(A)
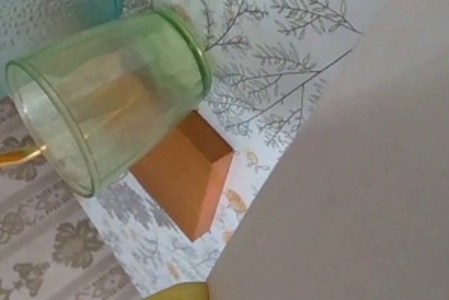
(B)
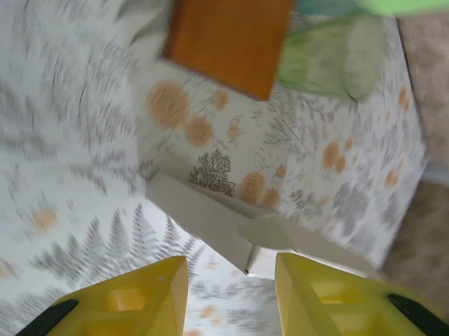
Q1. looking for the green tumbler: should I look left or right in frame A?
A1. left

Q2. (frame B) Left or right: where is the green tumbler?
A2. right

